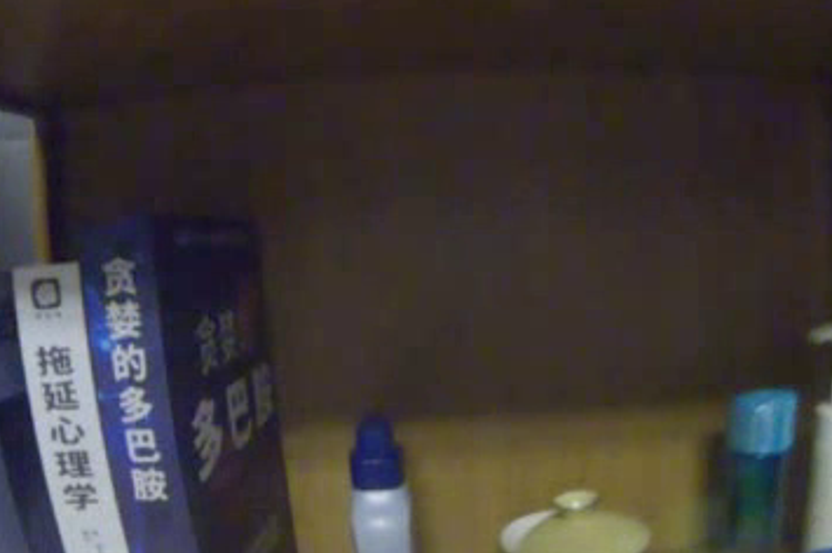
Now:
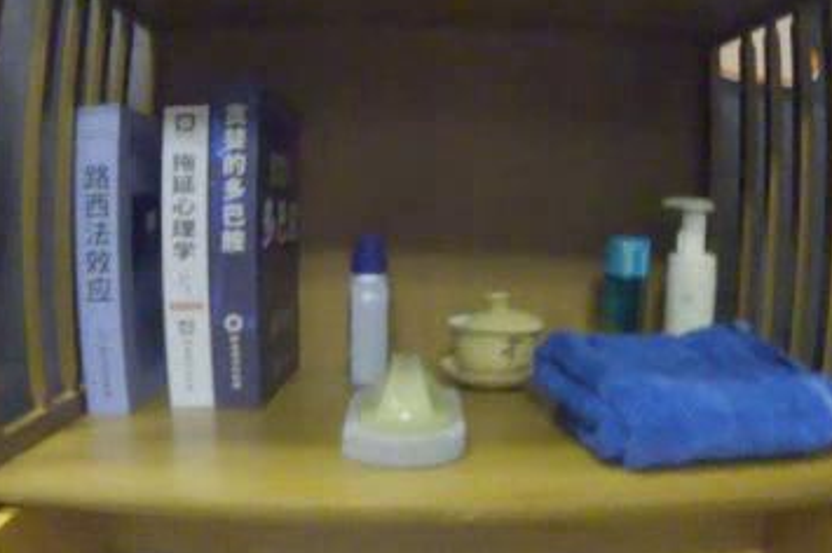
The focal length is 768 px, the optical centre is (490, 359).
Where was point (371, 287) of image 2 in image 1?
[383, 509]
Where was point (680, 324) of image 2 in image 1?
out of view
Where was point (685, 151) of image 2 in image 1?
[826, 241]
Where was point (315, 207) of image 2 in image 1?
[294, 374]
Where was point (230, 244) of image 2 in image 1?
[146, 489]
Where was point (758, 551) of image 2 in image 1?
out of view
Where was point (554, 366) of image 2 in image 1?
out of view
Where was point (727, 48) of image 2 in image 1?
out of view
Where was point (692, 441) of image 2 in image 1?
out of view
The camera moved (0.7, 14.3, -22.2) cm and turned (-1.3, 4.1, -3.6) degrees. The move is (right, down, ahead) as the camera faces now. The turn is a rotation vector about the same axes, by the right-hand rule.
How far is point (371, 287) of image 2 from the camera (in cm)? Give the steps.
Same point in image 1: (383, 509)
Lens distortion: too large to triangulate
Depth ≈ 61.0 cm
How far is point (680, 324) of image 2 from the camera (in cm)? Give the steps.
Same point in image 1: out of view, so can't triangulate
Depth ≈ 66.1 cm
